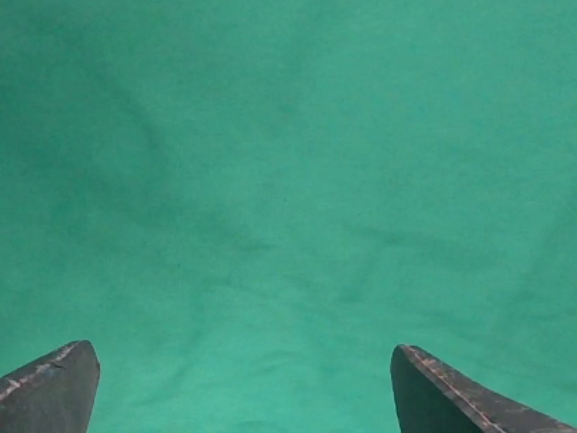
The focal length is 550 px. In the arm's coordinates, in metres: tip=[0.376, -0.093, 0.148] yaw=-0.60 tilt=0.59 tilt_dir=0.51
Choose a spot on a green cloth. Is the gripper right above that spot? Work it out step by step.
Green cloth: at (246, 172)
Where the gripper would land: (177, 238)
Offset right in the picture ≈ 0.034 m
Offset up in the picture ≈ 0.030 m
Picture right, in the arm's axes = (cos(yaw), sin(yaw)) = (cos(-0.60), sin(-0.60)) = (0.825, -0.565)
Picture up, in the arm's axes = (-sin(yaw), cos(yaw)) = (0.565, 0.825)
Move = offset right × picture right + offset up × picture up = 0.034 × (0.825, -0.565) + 0.030 × (0.565, 0.825) = (0.045, 0.006) m
Target = tip + move = (0.376, -0.093) + (0.045, 0.006) = (0.421, -0.087) m
Length of the move = √(0.045² + 0.006²) = 0.045 m
Lined up (within 0.02 m)? 0.045 ≥ 0.02, so no
